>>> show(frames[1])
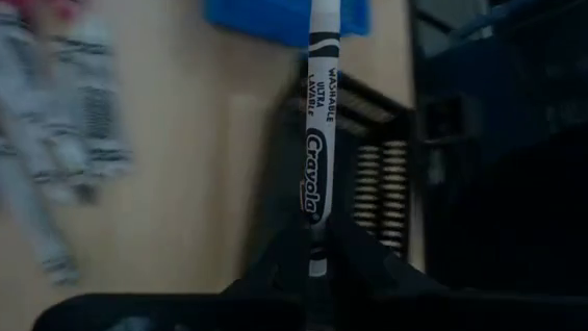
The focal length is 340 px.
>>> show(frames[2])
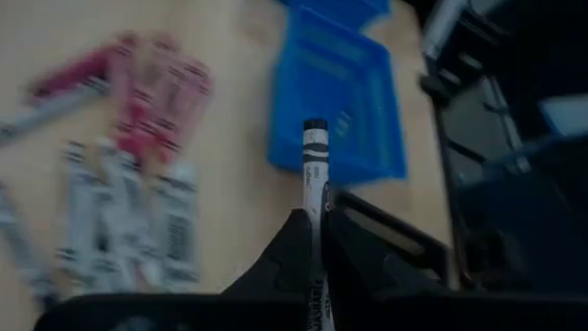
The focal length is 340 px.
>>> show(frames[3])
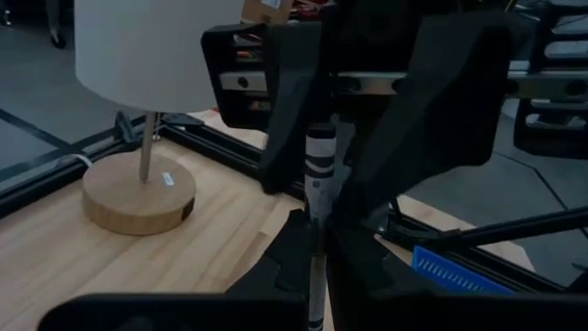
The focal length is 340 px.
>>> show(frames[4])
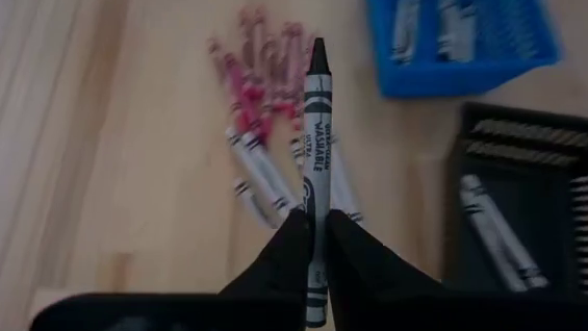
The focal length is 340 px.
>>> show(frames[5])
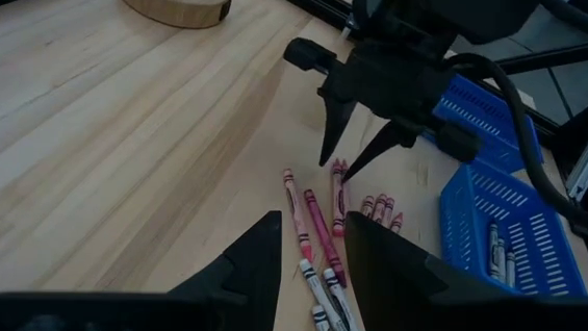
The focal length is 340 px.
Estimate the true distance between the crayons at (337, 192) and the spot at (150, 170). The real-world distance between the crayons at (337, 192) and the spot at (150, 170) is approximately 0.173 m.
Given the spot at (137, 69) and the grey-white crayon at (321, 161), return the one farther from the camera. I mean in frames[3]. Given the spot at (137, 69) and the grey-white crayon at (321, 161), the farther one from the lens is the spot at (137, 69).
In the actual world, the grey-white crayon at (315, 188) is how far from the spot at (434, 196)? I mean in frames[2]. In the real scene, the grey-white crayon at (315, 188) and the spot at (434, 196) are separated by 0.313 m, point to point.
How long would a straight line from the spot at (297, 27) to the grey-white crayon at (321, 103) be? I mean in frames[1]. The spot at (297, 27) and the grey-white crayon at (321, 103) are 0.158 m apart.
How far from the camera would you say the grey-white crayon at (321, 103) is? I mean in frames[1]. Relative to the camera, the grey-white crayon at (321, 103) sits at a depth of 0.090 m.
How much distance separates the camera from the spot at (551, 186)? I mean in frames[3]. Looking through the camera, the spot at (551, 186) is about 3.374 m away.
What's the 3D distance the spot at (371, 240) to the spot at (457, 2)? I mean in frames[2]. The distance from the spot at (371, 240) to the spot at (457, 2) is 0.540 m.
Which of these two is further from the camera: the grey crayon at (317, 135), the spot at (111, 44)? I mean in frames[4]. From the camera's viewpoint, the farther of the grey crayon at (317, 135) and the spot at (111, 44) is the spot at (111, 44).
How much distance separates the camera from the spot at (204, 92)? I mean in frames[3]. The z-distance from the camera to the spot at (204, 92) is 0.340 m.
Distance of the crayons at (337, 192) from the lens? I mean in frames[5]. From the look of it, the crayons at (337, 192) are 0.332 m from the camera.
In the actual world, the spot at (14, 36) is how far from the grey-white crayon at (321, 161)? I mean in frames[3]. The vector from the spot at (14, 36) to the grey-white crayon at (321, 161) has a length of 3.826 m.
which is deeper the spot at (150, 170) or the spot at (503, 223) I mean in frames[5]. Between the spot at (150, 170) and the spot at (503, 223), the greater distance from the camera belongs to the spot at (503, 223).
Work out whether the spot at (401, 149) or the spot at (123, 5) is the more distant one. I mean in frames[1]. Comparing the spot at (401, 149) with the spot at (123, 5), the object at greater depth is the spot at (401, 149).
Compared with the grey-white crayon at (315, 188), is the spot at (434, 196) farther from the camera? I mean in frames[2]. yes
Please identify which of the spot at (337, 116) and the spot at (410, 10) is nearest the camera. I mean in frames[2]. Comparing the spot at (337, 116) and the spot at (410, 10), the smaller distance from the camera belongs to the spot at (337, 116).
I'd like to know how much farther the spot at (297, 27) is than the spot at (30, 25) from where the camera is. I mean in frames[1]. Subtracting the depth of the spot at (30, 25) from that of the spot at (297, 27) gives 0.056 m.
